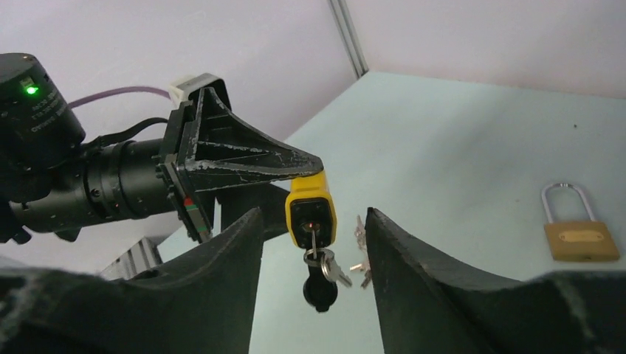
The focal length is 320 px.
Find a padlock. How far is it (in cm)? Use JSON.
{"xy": [581, 241], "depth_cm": 34.4}
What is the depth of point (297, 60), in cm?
81.1
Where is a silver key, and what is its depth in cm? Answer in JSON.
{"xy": [333, 273], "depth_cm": 19.0}
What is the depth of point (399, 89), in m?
0.747
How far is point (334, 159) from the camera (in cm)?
65.8
